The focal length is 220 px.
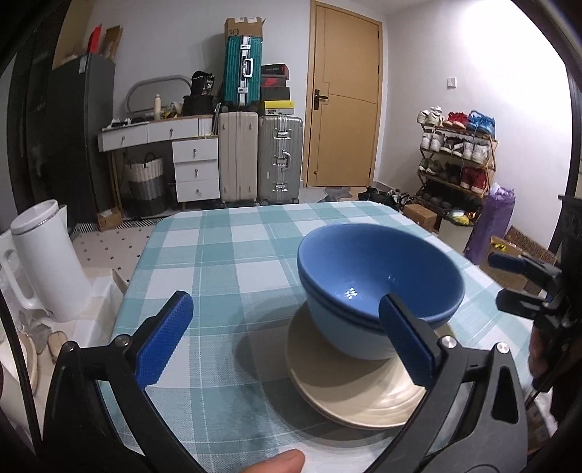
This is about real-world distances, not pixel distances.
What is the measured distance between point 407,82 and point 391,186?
1546mm

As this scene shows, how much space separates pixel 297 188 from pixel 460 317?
2046mm

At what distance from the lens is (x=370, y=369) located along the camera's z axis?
0.24 meters

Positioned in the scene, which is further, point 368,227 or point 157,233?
point 157,233

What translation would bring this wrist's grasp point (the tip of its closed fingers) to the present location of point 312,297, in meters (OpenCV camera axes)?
(0.026, 0.033, 0.075)

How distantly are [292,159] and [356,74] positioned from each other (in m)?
1.71

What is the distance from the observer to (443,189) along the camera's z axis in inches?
73.06

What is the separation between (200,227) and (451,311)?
2.032 ft

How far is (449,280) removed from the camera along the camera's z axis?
0.22 m

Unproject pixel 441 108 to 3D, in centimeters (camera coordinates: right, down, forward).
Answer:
(177.5, -135.1, 178.6)

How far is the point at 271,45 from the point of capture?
2.01 m

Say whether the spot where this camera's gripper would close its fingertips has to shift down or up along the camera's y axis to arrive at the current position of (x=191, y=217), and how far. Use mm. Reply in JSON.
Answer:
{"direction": "up", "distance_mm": 67}

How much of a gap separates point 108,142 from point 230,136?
4.000ft

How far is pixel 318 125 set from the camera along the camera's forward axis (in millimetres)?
2636

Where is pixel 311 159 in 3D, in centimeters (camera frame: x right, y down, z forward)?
(35.2, -89.8, 283.1)

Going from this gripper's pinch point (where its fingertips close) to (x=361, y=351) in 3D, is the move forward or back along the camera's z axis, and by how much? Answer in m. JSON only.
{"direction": "forward", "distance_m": 0.067}

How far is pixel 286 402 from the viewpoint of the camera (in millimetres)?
211

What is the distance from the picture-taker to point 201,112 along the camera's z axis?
5.712 feet

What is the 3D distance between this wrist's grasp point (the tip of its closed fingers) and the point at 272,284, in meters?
0.30

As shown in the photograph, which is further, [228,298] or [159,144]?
[159,144]

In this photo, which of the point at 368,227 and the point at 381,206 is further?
the point at 381,206

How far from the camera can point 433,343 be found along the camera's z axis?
0.199ft

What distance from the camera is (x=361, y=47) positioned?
2215 mm

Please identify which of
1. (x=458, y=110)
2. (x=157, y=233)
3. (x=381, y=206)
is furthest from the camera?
(x=458, y=110)

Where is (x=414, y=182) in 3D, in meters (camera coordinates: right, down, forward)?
(1.632, -0.558, 2.420)

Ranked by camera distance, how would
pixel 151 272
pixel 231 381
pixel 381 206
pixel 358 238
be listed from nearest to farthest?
pixel 231 381 → pixel 358 238 → pixel 151 272 → pixel 381 206

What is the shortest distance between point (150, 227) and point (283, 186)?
1353 millimetres
